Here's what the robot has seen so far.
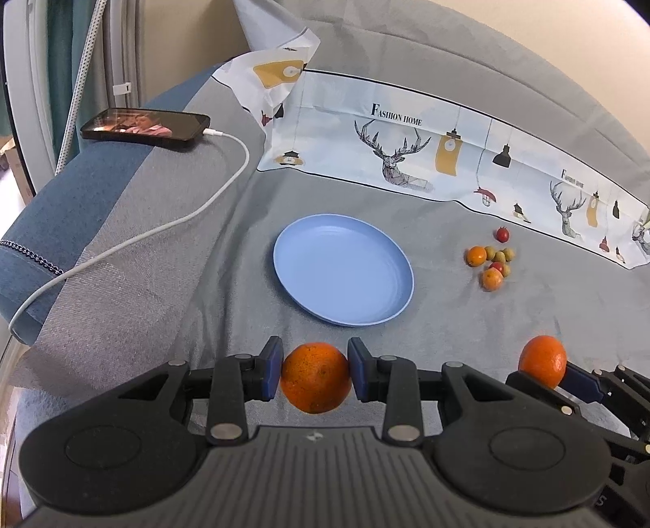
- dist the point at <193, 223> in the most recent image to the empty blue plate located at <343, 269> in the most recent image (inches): 8.8
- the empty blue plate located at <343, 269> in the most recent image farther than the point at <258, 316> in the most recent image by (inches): 3.1
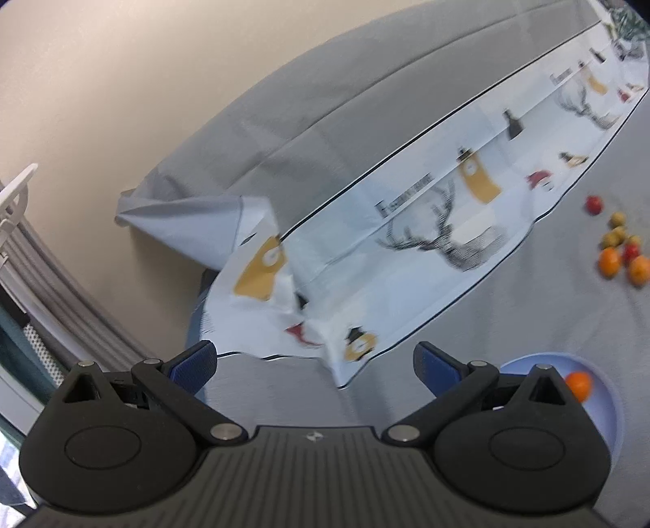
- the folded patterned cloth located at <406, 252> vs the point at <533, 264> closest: point at <533, 264>
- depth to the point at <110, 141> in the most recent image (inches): 21.0
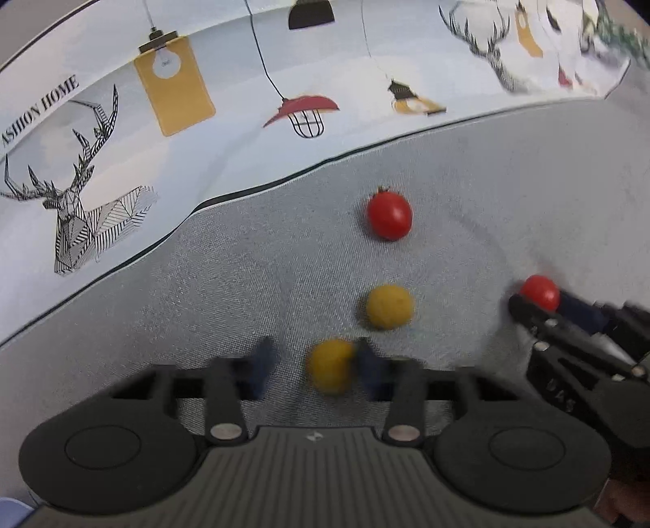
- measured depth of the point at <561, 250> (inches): 7.3
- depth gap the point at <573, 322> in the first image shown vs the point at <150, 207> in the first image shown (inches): 8.6
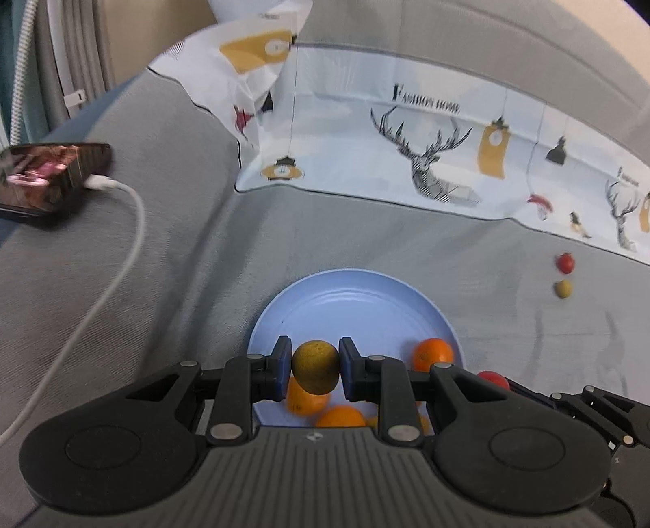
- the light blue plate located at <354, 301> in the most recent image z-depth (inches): 11.6
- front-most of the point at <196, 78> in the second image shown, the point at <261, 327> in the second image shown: point at <261, 327> in the second image shown
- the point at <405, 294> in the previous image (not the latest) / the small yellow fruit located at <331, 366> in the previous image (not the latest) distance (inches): 2.3
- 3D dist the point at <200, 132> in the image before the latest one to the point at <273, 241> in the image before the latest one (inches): 6.1
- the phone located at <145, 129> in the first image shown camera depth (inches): 10.7
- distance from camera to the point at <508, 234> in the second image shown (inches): 17.5
